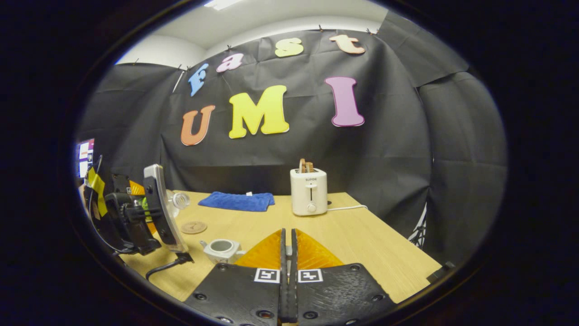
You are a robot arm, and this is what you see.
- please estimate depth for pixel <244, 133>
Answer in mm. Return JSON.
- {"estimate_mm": 783}
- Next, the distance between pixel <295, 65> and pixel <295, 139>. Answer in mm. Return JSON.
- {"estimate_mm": 564}
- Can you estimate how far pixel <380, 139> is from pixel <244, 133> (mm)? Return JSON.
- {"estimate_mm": 729}
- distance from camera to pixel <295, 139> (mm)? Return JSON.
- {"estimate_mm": 716}
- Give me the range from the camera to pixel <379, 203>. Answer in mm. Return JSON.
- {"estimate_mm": 666}
